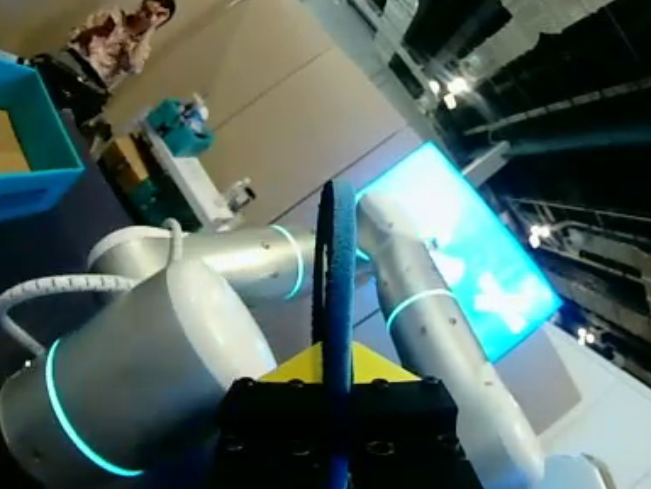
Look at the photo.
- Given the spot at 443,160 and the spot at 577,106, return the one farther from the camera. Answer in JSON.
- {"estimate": "spot at 577,106"}
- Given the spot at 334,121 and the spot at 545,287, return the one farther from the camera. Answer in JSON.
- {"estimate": "spot at 334,121"}
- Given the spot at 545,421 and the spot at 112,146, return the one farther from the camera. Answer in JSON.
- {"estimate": "spot at 545,421"}
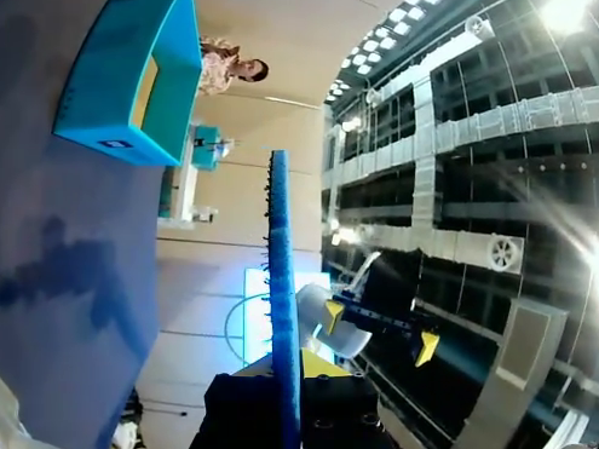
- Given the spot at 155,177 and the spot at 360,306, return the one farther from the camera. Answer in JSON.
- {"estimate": "spot at 155,177"}
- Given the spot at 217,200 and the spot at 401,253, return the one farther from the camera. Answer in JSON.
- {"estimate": "spot at 401,253"}
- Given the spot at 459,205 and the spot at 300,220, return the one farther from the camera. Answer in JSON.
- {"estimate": "spot at 459,205"}
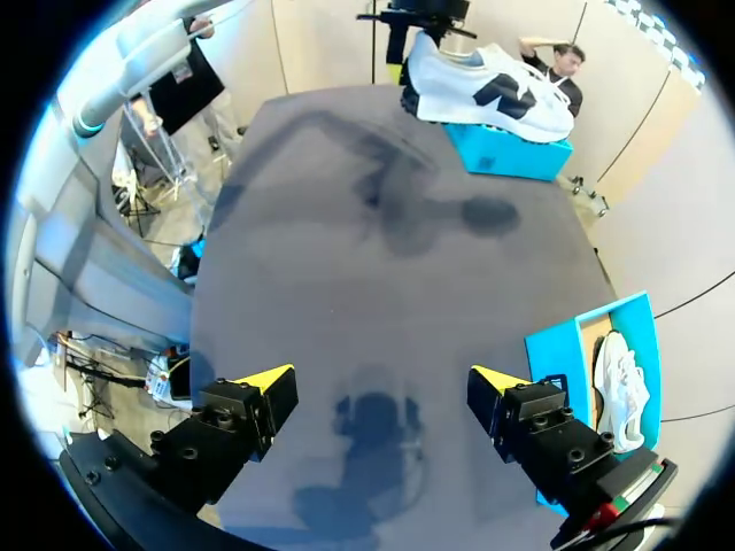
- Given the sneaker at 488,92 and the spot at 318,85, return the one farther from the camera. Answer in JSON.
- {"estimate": "spot at 318,85"}
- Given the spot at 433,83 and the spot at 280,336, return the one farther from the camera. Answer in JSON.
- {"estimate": "spot at 280,336"}
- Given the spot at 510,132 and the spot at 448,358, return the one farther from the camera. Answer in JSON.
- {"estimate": "spot at 448,358"}
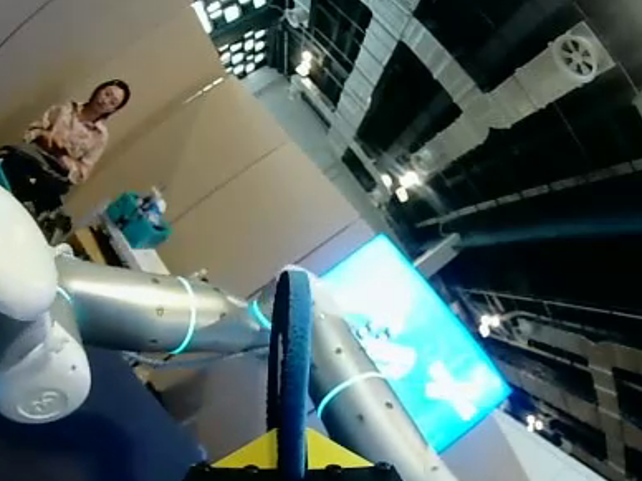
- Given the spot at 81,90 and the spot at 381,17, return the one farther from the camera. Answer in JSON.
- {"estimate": "spot at 381,17"}
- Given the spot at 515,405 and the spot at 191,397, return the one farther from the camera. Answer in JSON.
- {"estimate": "spot at 515,405"}
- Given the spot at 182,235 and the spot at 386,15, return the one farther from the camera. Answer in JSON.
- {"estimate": "spot at 386,15"}
